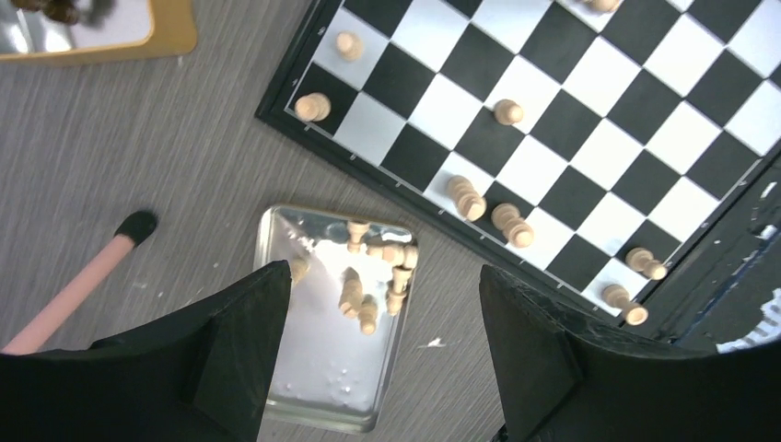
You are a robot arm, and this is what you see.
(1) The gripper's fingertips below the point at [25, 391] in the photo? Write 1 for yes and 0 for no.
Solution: 0
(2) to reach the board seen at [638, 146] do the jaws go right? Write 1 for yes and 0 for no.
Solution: 1
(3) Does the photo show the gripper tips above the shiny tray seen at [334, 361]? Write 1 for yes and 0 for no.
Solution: 1
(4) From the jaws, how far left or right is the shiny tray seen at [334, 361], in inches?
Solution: 1.7 in left
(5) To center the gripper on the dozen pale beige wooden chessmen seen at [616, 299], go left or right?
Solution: right
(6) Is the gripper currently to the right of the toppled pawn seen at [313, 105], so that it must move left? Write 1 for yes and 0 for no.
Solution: 1
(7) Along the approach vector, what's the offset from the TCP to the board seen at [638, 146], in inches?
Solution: ~4.9 in
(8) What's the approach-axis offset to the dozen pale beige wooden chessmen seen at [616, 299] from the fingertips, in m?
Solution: ~0.058 m
